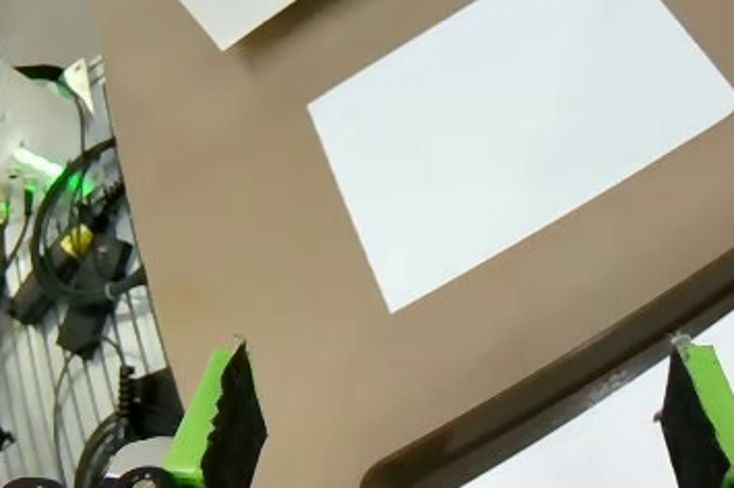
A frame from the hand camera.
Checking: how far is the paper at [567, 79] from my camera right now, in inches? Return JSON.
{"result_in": 22.2}
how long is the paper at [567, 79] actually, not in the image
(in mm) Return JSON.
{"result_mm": 294}
